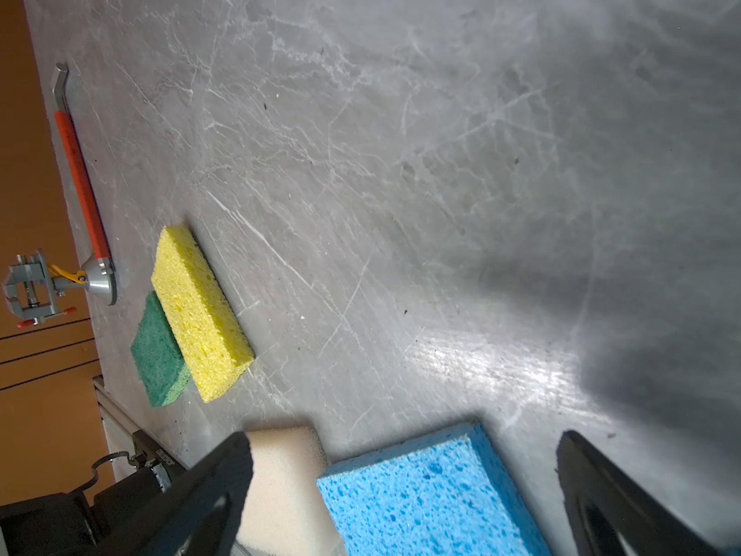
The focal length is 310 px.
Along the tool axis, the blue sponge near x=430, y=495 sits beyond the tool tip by 2.4 centimetres.
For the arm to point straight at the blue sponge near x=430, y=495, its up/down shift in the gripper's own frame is 6.3 centimetres down.
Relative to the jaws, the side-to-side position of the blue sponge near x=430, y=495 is 1.2 centimetres right.
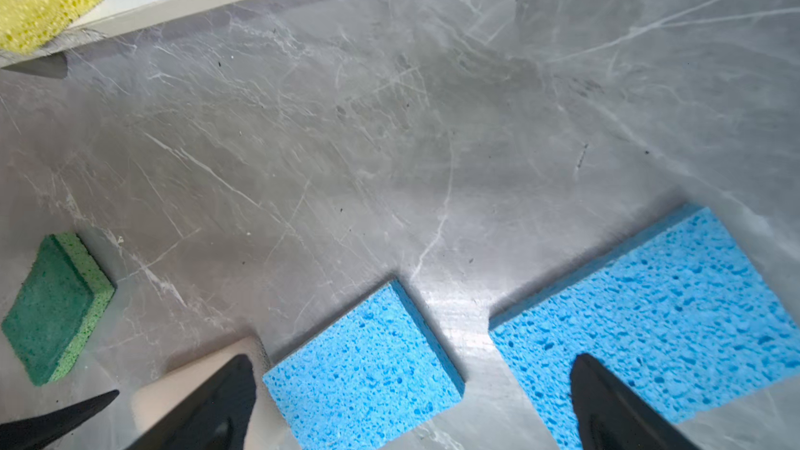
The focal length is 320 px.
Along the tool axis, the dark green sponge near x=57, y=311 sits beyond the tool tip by 13.9 centimetres.
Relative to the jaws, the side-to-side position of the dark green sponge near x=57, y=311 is 30.8 centimetres left.
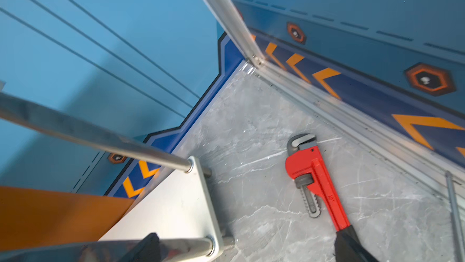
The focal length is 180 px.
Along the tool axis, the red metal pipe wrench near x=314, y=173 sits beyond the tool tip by 18.6 centimetres.
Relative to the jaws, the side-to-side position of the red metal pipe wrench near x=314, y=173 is 11.3 centimetres right.
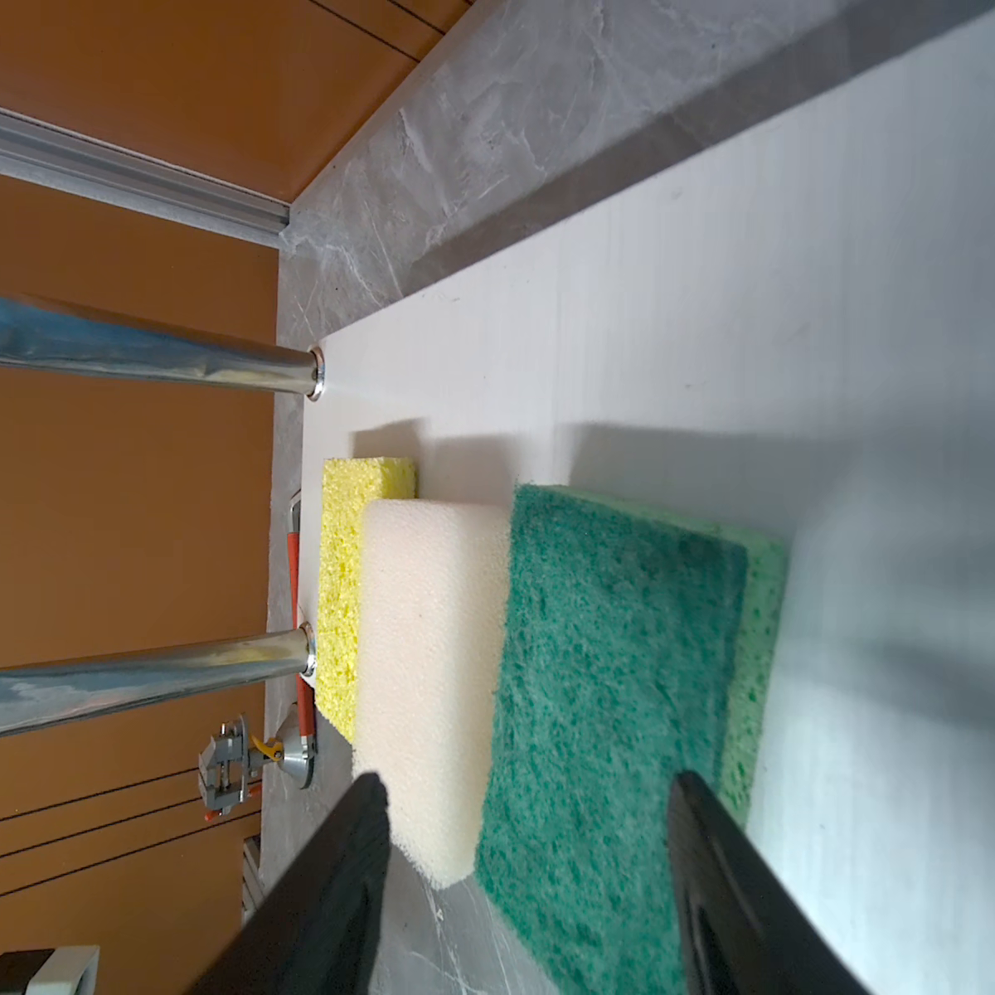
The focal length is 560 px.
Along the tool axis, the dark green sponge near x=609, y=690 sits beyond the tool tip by 3.2 centimetres.
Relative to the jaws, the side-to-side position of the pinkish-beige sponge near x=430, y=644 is 3.4 centimetres left.
